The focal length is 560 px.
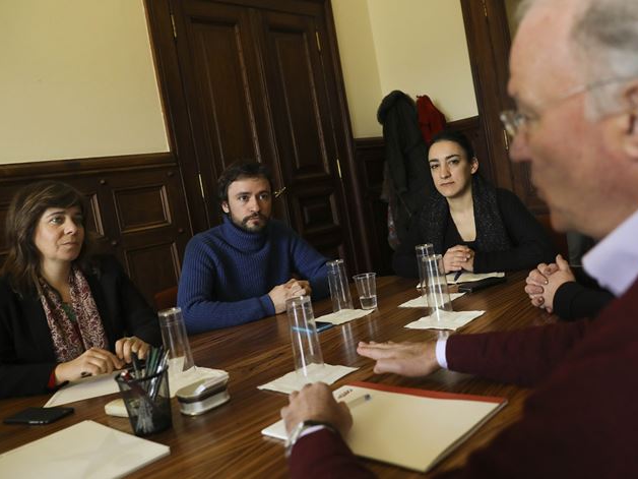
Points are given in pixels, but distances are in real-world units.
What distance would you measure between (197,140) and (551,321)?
2.86 meters

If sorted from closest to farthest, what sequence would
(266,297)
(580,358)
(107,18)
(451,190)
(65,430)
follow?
1. (580,358)
2. (65,430)
3. (266,297)
4. (451,190)
5. (107,18)

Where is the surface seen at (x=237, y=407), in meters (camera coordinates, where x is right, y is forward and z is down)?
(-0.16, 1.10, 0.33)

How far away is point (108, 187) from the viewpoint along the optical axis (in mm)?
3251

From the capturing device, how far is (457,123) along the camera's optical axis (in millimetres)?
4398

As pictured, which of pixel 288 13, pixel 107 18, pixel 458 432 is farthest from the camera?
pixel 288 13

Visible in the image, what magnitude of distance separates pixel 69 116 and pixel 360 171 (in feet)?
7.19

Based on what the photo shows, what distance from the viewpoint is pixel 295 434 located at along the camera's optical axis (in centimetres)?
80

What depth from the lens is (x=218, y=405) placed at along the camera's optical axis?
3.69ft

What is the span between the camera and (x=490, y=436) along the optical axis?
2.55ft

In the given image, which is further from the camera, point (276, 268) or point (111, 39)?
point (111, 39)

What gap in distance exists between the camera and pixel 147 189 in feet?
11.2

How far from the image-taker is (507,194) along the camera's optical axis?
2505 millimetres

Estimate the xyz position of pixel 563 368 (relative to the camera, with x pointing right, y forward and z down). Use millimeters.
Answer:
(236, 524, 125)

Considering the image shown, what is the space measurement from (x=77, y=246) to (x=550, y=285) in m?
1.63

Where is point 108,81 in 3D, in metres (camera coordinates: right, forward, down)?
(-1.21, 3.32, -0.91)

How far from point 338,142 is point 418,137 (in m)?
0.63

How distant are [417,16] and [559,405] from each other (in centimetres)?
461

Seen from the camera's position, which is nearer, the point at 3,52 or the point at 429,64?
the point at 3,52

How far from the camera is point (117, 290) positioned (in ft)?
7.20

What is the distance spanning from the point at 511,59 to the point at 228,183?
1.94 metres

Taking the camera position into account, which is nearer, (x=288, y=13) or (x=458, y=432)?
(x=458, y=432)

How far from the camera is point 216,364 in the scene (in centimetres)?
145
